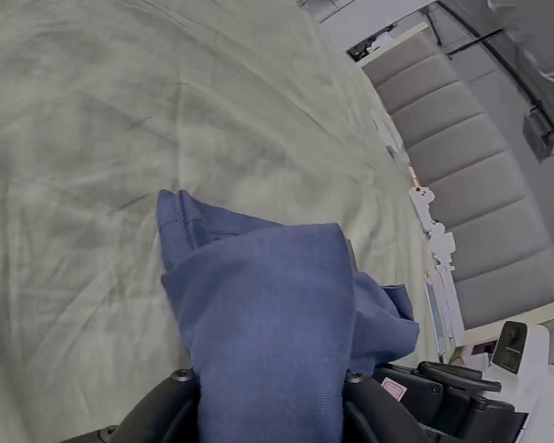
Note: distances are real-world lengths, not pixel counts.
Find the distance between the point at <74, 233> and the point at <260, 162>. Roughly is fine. 129 mm
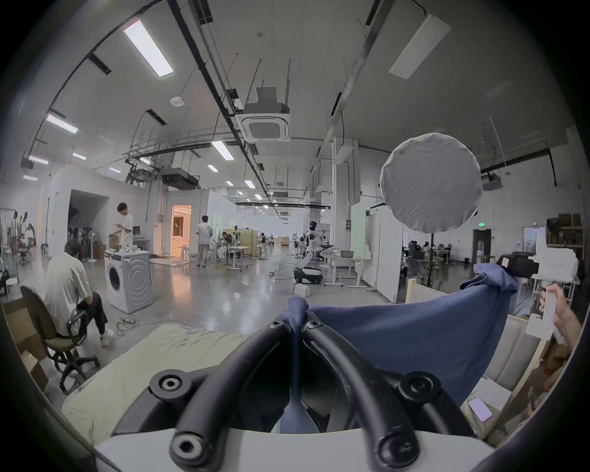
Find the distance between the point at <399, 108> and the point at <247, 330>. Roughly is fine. 6647 mm
